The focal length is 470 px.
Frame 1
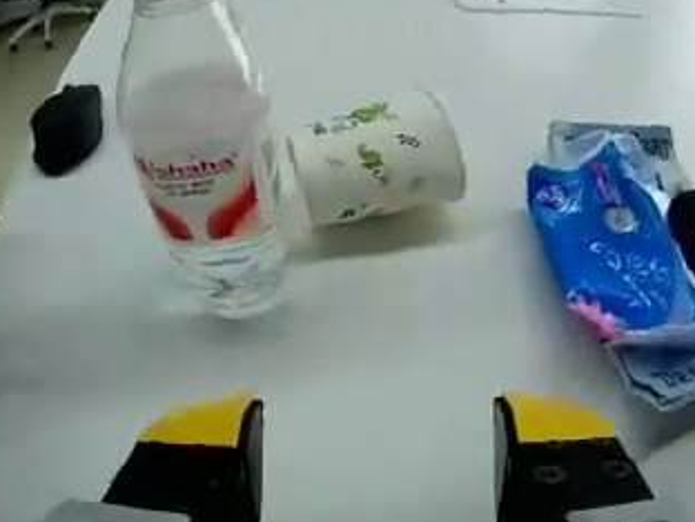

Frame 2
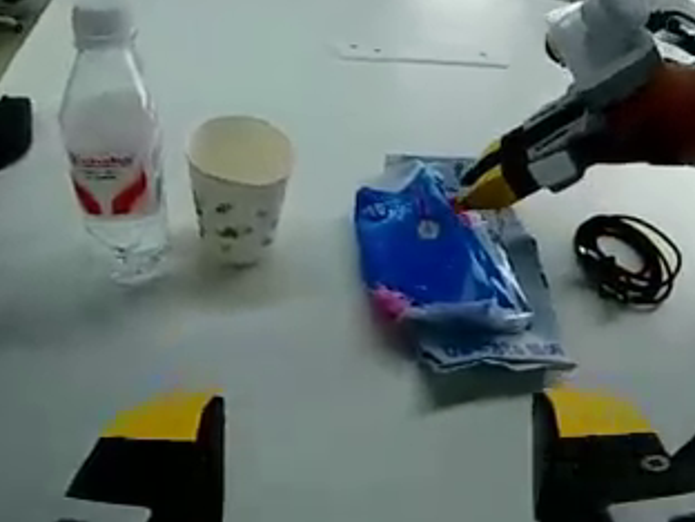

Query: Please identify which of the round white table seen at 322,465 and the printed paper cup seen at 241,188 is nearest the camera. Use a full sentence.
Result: Depth-wise, of the round white table seen at 322,465 and the printed paper cup seen at 241,188, the nearer is the round white table.
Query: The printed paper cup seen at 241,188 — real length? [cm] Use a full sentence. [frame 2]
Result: Based on the photo, the length of the printed paper cup seen at 241,188 is estimated at 9.7 cm.
